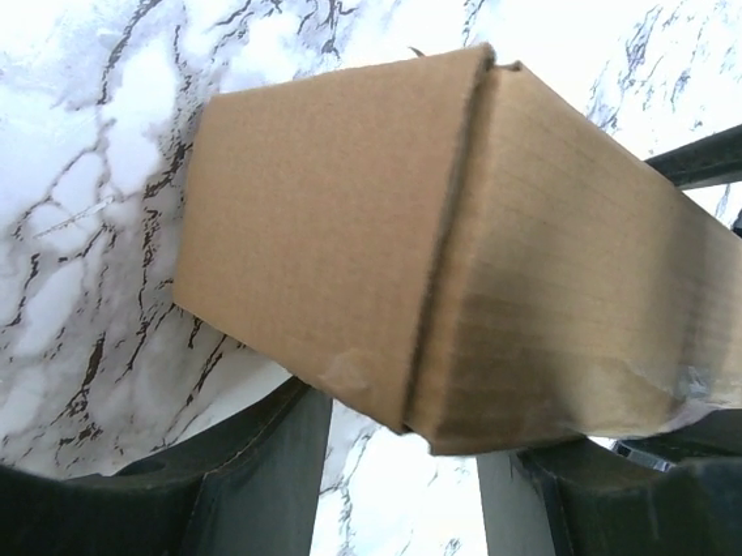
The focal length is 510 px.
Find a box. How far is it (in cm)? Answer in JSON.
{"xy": [416, 229], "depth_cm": 6.7}
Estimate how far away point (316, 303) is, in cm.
8.3
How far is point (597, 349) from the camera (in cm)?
8.8
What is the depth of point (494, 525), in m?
0.103
